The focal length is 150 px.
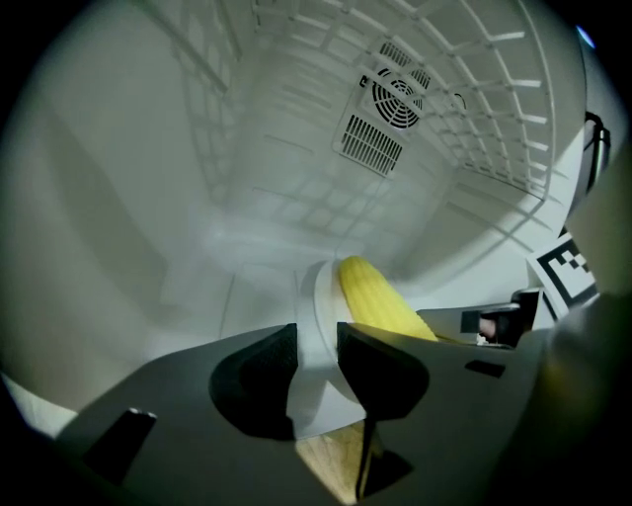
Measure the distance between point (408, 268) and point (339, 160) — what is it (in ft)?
0.80

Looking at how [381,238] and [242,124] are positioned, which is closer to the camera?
[242,124]

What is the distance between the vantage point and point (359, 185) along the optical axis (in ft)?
0.64

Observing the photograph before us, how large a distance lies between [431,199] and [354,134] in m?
0.18

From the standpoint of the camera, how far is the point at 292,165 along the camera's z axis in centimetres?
16.1

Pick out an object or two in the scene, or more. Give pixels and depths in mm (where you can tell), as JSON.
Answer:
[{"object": "white plate", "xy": [319, 295]}, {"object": "open fridge", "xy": [247, 167], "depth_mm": 149}, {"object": "round fan vent", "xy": [395, 100]}, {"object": "corn", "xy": [380, 304]}]

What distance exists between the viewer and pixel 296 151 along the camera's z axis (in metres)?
0.15

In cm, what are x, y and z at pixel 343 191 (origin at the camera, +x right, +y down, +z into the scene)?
(3.5, -8.5, 19.4)

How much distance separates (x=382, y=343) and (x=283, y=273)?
0.14 metres

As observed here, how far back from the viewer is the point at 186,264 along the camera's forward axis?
111 millimetres

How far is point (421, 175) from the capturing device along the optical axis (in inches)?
7.91

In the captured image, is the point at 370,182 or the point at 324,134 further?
the point at 370,182

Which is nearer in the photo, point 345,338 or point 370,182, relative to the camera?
point 345,338

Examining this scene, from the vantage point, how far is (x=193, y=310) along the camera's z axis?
9.4 centimetres

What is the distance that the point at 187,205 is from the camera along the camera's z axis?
0.10 m

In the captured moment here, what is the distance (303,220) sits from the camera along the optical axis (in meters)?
0.20

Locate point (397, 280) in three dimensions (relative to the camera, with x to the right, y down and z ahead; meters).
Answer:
(0.153, 0.052, 0.264)

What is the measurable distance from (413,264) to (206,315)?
33.5 cm
